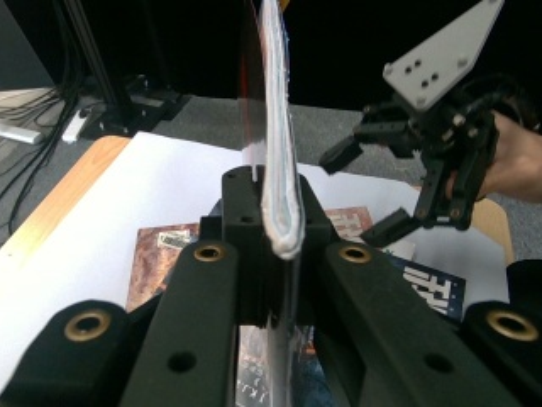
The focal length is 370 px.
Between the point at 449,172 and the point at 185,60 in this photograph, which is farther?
the point at 185,60

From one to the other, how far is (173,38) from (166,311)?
4.889ft

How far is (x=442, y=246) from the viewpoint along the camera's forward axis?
0.41m

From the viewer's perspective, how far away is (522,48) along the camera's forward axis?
40.37 inches

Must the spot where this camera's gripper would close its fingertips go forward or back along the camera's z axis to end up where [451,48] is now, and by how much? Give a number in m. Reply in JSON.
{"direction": "forward", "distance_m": 0.143}

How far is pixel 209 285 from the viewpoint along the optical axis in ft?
0.22

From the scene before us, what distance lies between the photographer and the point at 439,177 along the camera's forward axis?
11.05 inches

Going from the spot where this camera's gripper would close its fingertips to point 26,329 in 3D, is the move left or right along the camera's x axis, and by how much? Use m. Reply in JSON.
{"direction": "left", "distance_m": 0.251}

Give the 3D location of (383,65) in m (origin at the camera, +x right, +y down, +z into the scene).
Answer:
(0.343, -0.424, 1.161)

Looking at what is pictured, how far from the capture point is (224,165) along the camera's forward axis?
1.671 ft

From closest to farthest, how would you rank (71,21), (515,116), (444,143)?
(444,143) < (515,116) < (71,21)

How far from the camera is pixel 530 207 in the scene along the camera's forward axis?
4.234ft

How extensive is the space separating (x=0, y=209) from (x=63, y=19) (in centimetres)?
79.2

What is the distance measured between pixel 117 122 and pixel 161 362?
175.3 cm

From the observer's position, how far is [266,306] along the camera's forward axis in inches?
3.40

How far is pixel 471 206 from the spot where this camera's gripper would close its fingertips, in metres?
0.21

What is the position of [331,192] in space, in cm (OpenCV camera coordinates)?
(7.4, -1.4, 47.1)

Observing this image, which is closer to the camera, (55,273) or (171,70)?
(55,273)

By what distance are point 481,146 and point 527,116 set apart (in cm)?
6.5

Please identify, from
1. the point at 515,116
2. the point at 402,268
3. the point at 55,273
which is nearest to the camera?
the point at 515,116

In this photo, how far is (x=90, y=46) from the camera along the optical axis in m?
1.34

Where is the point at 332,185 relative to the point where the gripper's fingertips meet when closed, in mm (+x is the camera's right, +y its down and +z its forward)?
(78, -24, 366)

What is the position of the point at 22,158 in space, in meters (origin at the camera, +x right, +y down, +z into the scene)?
(-1.100, -0.199, 1.524)

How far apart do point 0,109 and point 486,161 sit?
7.248 feet

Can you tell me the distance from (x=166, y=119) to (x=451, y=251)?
152.7 cm

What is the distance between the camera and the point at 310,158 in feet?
4.72
